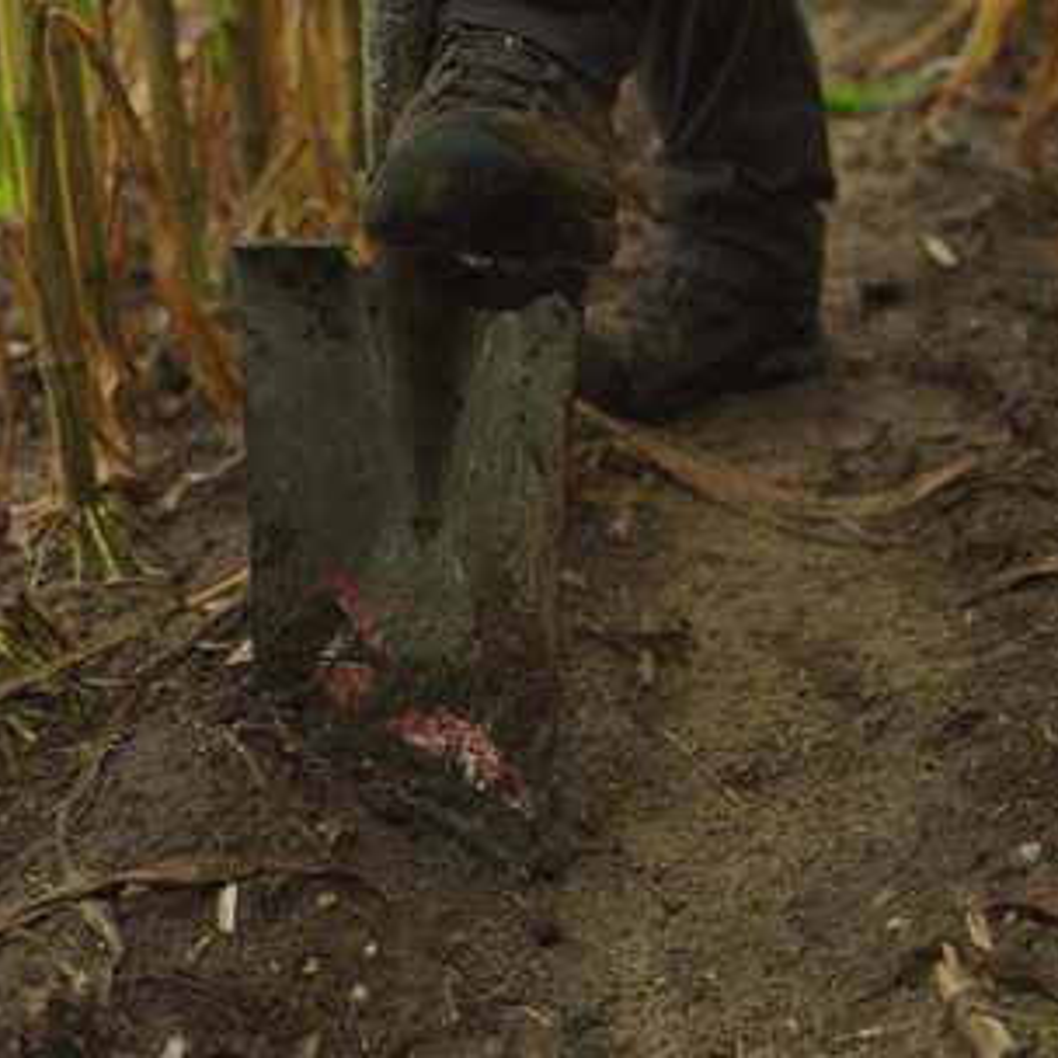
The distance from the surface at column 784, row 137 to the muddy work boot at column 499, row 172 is 0.43 m.
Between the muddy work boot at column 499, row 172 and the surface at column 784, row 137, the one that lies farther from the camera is the surface at column 784, row 137.
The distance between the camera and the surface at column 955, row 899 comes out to 1.27 m.
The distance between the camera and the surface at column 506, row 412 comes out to 1.34 m.
